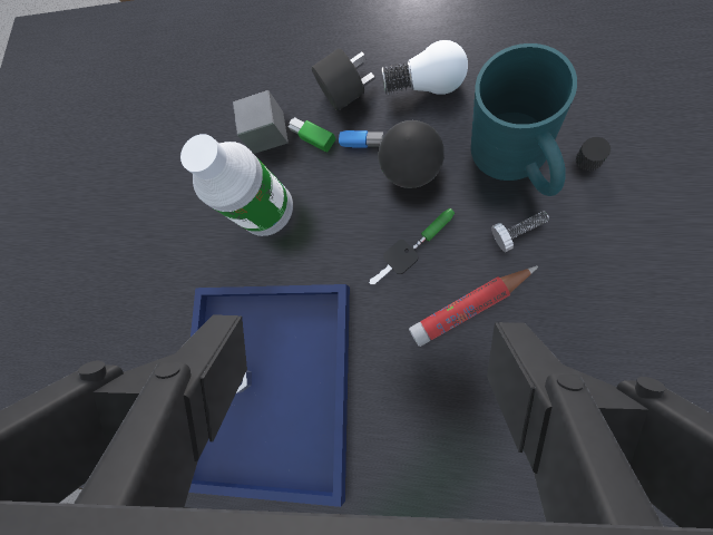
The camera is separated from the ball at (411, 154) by 33.7 centimetres.
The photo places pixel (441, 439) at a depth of 33.5 centimetres.
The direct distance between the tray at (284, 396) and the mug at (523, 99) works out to 32.8 centimetres.
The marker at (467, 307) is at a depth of 33.6 centimetres.
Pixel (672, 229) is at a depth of 33.1 centimetres.
